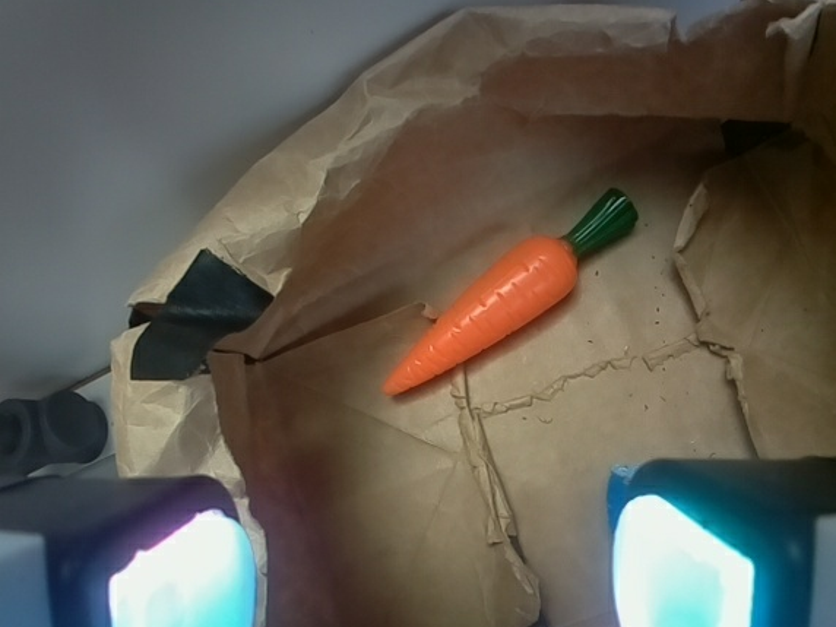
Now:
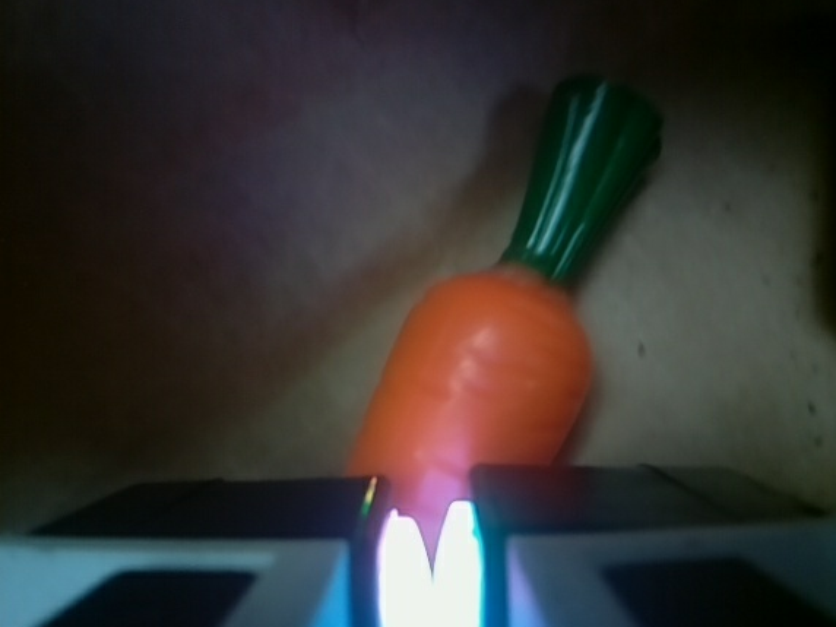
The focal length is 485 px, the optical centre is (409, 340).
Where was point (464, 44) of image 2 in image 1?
[560, 139]
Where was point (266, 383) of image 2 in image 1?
[443, 255]
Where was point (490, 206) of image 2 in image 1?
[554, 203]
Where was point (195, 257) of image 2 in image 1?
[437, 196]
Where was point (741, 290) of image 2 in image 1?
[647, 258]
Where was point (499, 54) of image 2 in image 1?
[572, 145]
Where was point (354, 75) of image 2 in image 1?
[517, 143]
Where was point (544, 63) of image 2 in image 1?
[590, 151]
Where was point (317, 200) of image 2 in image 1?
[488, 185]
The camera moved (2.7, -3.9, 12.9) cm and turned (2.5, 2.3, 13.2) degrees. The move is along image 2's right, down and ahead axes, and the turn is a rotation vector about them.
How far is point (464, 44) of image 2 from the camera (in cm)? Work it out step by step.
In image 1: (560, 139)
Lens distortion: too large to triangulate
Depth ≈ 7.6 cm
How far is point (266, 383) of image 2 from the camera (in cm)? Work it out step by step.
In image 1: (443, 255)
Lens distortion: small
Corrected for the turn = (443, 255) rotated by (-2.5, -2.3, -13.2) degrees = (406, 273)
Disparity in x = 406 - 266 = 140 px
Pixels from centre = 406 - 409 = -3 px
Depth = (focal length * move right - pixels from centre * move ahead) / disparity = (485 * 2.7 - (-3) * 12.9) / 140 = (1309.5 - (-38.7)) / 140 = 1348.2 / 140 = 9.6 cm
